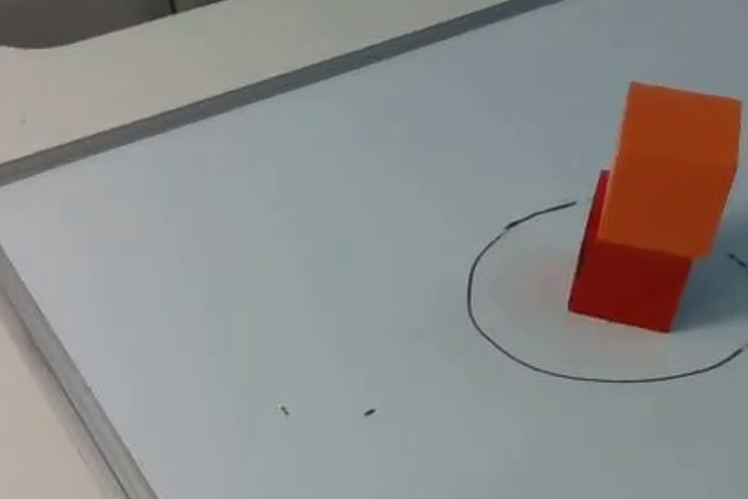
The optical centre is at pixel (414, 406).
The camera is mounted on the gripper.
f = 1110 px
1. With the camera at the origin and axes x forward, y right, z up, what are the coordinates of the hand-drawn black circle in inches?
(21.0, 5.8, 0.9)
